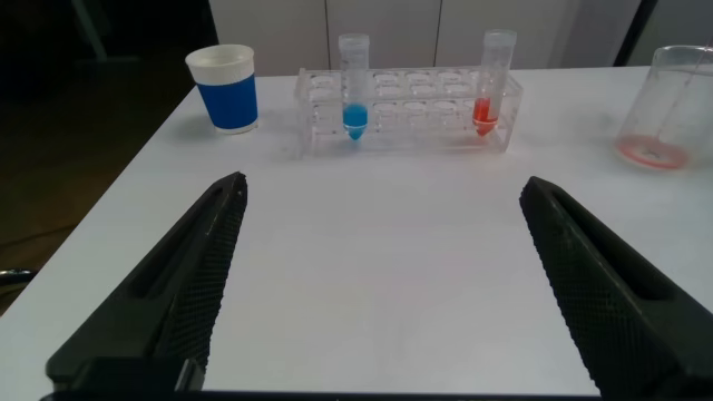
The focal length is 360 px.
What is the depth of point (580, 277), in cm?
8.6
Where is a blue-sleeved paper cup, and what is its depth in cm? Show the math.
Pixel: (228, 101)
Endpoints: (218, 46), (224, 133)
Size in the image = √((224 − 218)² + (133 − 46)²) = 87 px
True size ≈ 10.7 cm
Depth = focal length × true size ÷ size in the image = 360 × 10.7 ÷ 87 = 44.3 cm
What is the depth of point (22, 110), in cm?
232.3
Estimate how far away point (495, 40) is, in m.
0.357
